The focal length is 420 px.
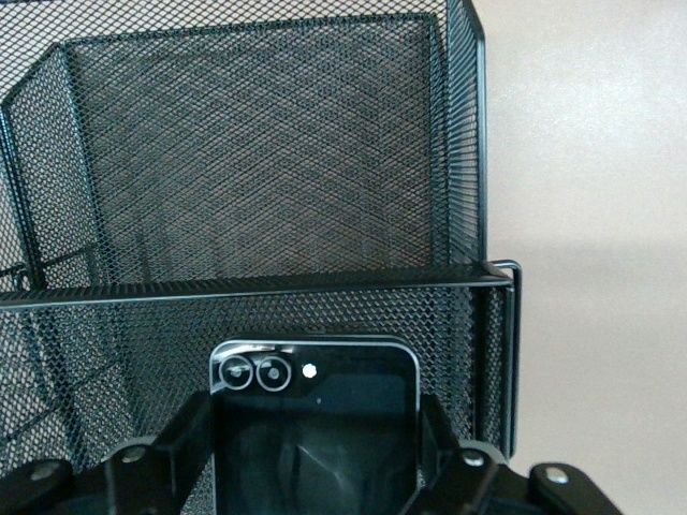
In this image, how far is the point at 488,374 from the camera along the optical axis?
16.9 centimetres

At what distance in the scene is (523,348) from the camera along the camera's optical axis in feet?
1.02

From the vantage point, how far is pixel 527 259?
29.6cm

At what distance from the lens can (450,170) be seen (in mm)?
211

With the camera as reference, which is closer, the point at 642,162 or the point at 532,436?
the point at 642,162

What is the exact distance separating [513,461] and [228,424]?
27.8 centimetres

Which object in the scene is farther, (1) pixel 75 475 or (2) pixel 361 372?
(2) pixel 361 372

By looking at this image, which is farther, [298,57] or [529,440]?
[529,440]

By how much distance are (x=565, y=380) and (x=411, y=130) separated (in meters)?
0.22

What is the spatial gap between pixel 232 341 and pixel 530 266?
231 mm

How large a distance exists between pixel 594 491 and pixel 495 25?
26.9 centimetres

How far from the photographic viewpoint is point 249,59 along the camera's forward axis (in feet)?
0.89

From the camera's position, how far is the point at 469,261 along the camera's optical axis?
0.18m

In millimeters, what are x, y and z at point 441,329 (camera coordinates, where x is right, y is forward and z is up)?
(68, 297, -51)

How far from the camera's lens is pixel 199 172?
0.943ft

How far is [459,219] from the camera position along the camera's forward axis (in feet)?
0.65

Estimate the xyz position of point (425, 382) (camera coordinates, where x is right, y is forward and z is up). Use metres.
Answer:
(0.059, 0.307, -0.091)

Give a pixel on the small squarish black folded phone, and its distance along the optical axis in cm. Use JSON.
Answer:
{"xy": [313, 430], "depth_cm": 14.2}
